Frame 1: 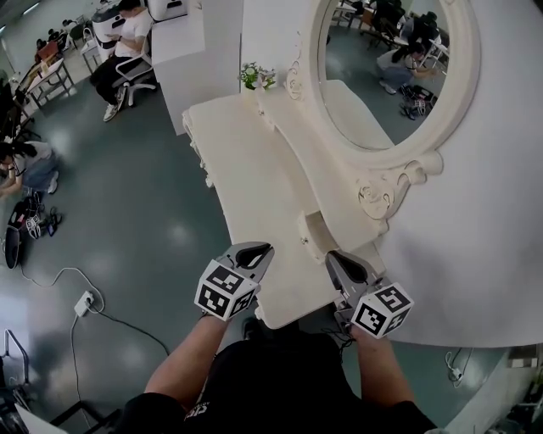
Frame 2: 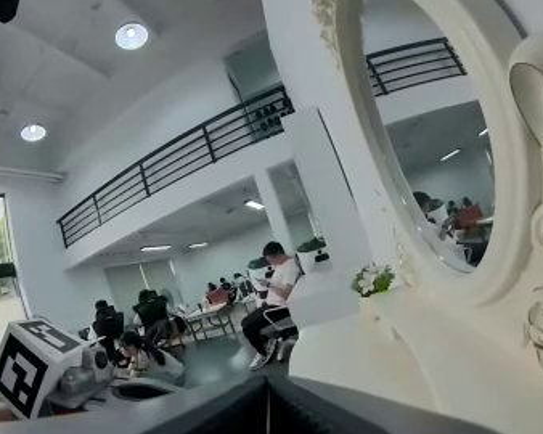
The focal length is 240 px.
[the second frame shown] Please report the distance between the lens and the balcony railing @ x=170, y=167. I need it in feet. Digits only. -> 14.3
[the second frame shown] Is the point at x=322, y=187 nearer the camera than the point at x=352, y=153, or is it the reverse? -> point at x=352, y=153
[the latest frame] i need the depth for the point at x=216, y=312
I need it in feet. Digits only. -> 14.3
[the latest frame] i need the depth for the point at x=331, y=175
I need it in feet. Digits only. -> 5.1
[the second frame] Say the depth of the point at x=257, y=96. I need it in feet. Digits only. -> 13.7
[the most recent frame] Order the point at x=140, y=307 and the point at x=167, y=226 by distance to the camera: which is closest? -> point at x=140, y=307
